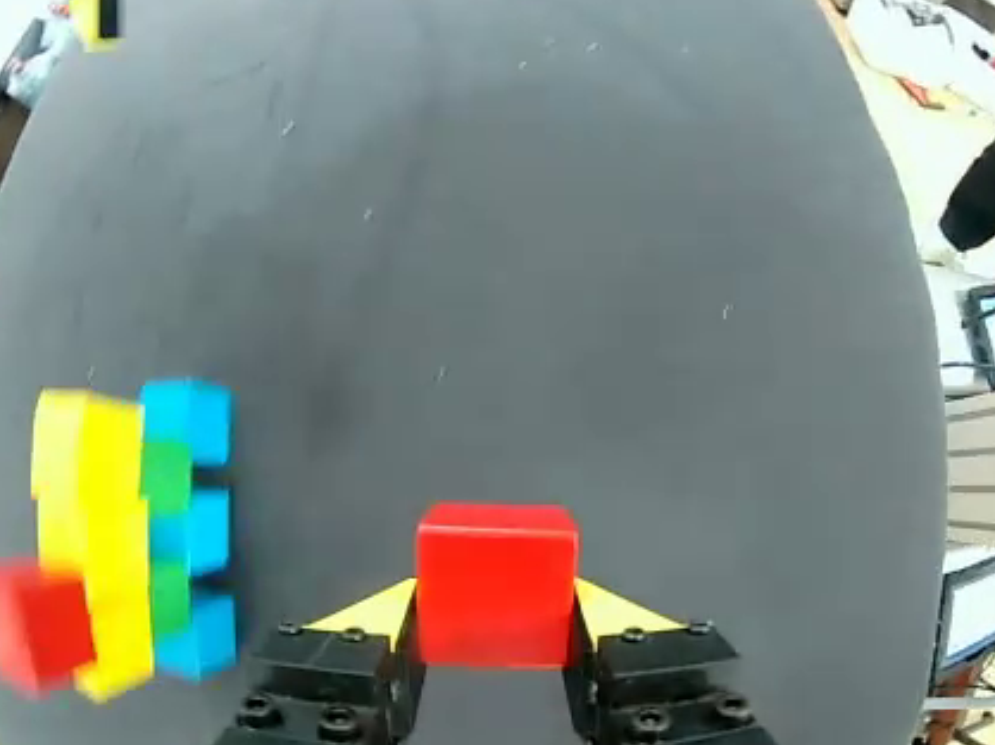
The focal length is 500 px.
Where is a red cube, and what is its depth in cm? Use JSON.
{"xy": [498, 565], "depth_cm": 9.3}
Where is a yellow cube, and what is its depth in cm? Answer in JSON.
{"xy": [84, 439], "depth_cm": 11.3}
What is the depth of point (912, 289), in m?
0.179
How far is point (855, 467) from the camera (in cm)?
17.3
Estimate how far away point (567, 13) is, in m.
0.217
